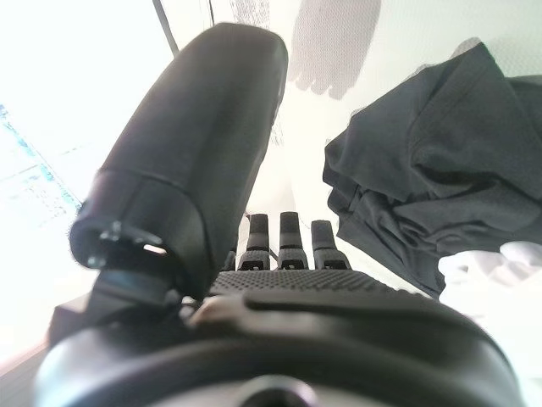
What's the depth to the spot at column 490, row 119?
approx. 8.6 inches
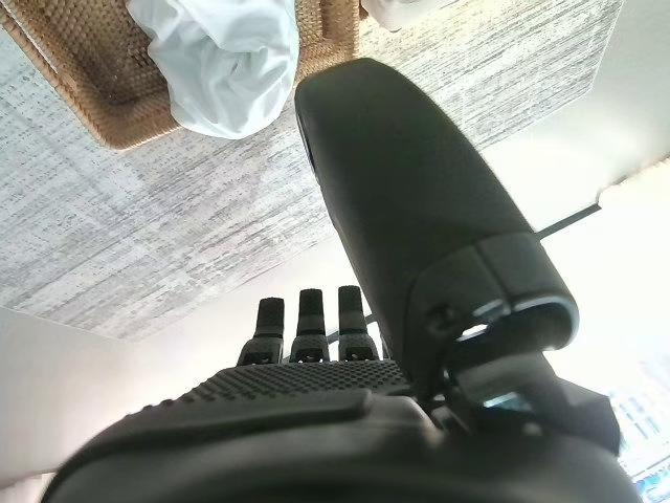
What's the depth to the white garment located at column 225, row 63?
approx. 16.8 inches
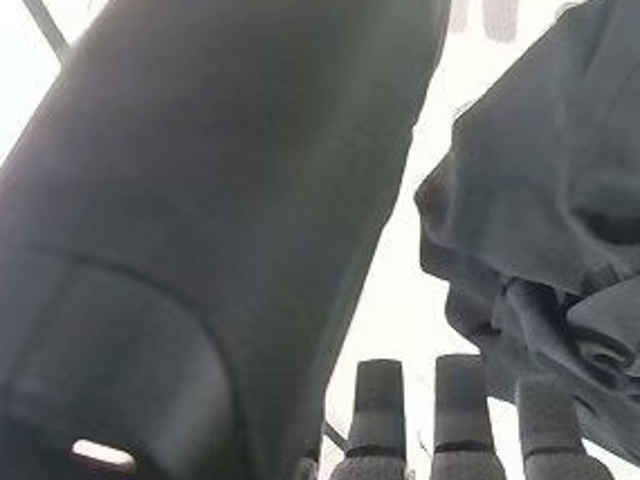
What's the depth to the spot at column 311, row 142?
approx. 2.2 inches
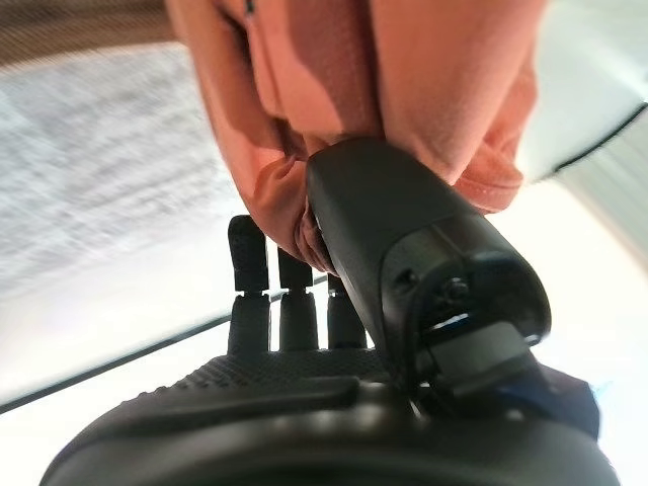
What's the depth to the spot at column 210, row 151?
approx. 43.5 inches
